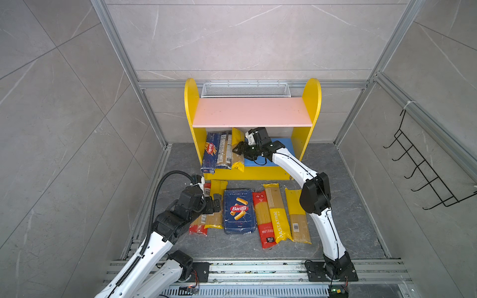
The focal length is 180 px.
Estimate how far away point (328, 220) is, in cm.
62.9
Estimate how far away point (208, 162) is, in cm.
89.5
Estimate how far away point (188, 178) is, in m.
0.619
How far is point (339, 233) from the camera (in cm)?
85.3
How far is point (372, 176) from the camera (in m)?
0.974
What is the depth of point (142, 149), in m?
1.011
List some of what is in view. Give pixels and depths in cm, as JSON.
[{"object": "blue Barilla spaghetti box", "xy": [209, 158], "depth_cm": 91.4}]
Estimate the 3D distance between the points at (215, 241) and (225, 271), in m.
0.129
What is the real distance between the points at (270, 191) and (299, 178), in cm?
35.9
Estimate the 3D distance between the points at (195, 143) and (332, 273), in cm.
73.8
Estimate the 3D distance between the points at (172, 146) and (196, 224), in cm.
59.5
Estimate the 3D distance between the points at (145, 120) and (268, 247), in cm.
95.7
